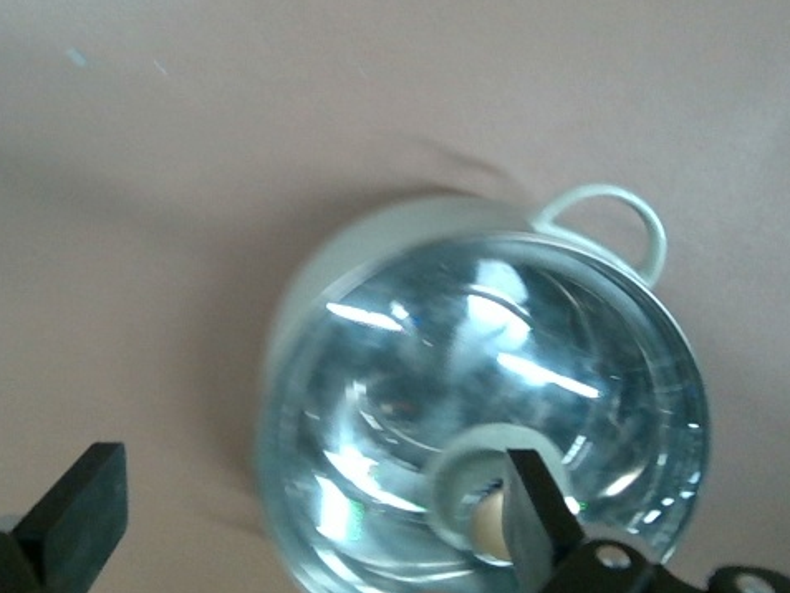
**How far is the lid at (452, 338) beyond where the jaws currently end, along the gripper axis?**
252 millimetres

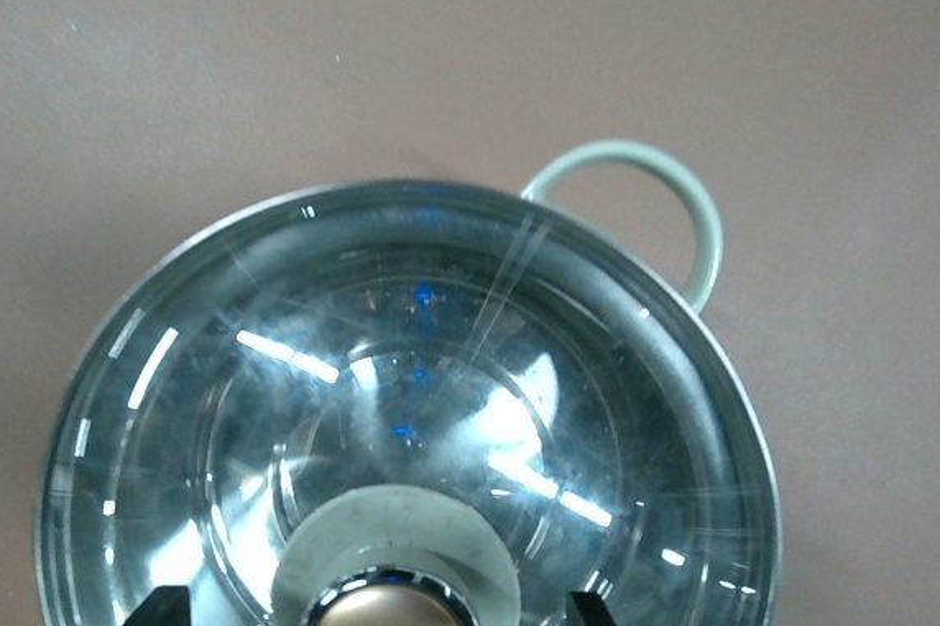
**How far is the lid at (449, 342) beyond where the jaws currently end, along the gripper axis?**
123 millimetres

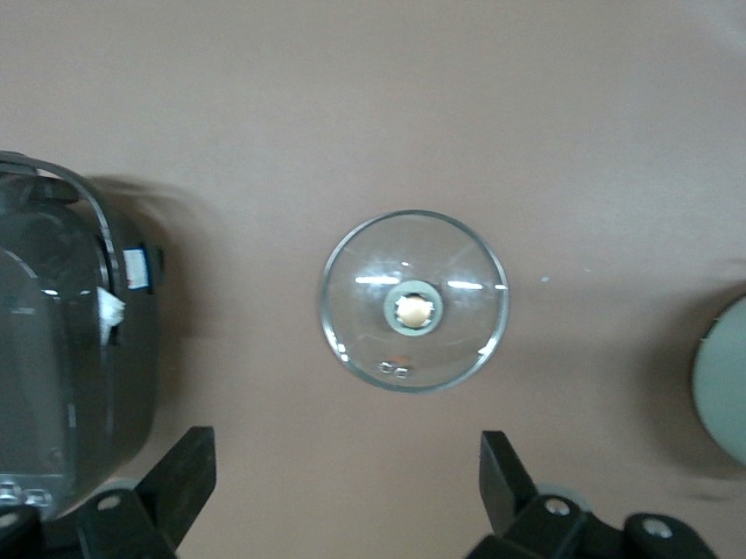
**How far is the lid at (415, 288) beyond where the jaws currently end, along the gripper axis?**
389 millimetres

